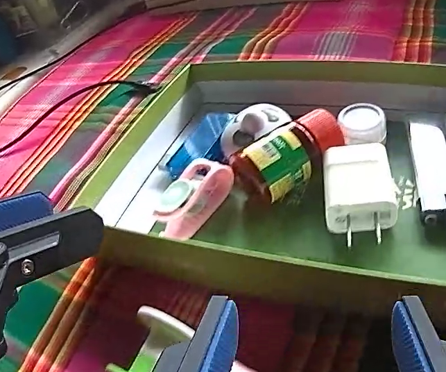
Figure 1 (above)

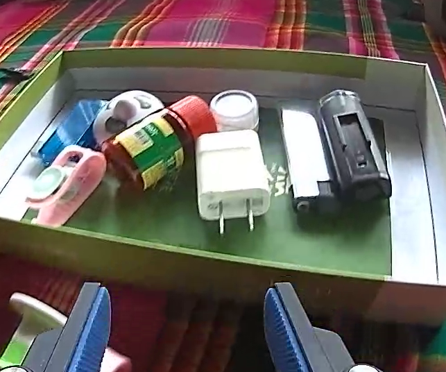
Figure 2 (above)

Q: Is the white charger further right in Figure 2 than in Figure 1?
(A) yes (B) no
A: (B)
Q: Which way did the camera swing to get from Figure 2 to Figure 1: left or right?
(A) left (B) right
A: (A)
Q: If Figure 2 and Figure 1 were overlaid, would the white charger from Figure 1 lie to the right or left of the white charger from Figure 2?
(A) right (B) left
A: (A)
